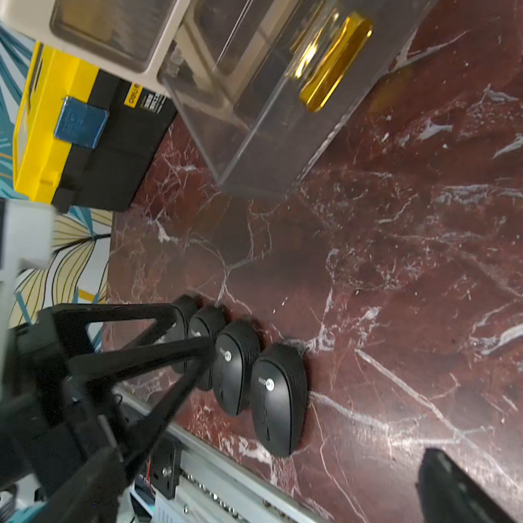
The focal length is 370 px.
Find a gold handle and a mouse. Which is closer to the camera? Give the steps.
Gold handle: at (356, 30), depth: about 18.4 cm
Mouse: at (281, 378), depth: about 33.4 cm
Compare the depths: 18.4 < 33.4
Answer: gold handle
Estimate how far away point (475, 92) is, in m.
0.259
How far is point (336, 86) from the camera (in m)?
0.206
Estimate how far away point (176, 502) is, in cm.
48.1
